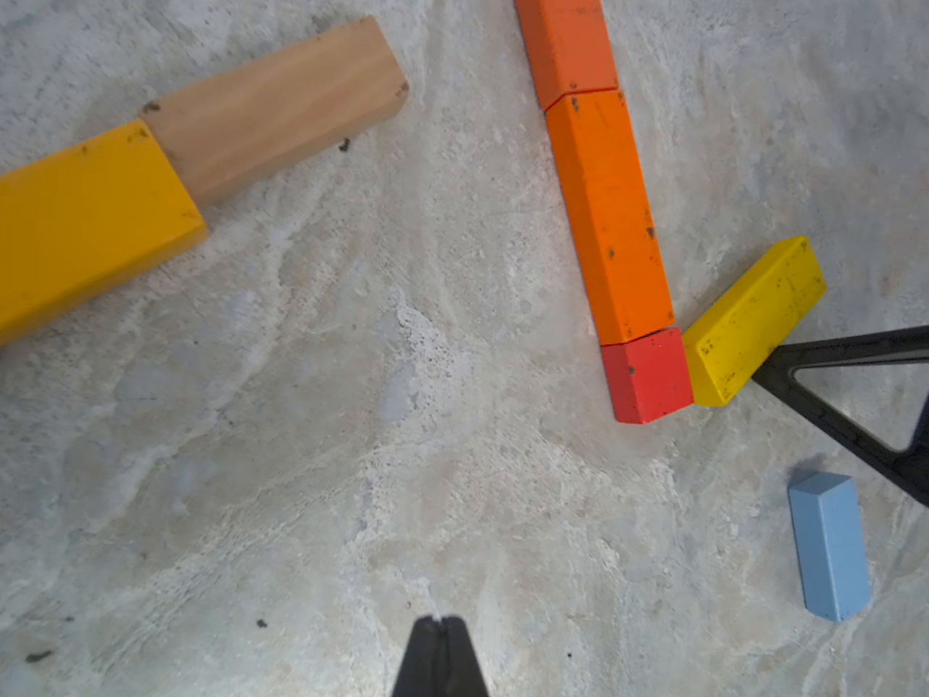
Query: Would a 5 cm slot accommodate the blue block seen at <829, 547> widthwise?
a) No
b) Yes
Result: b) Yes
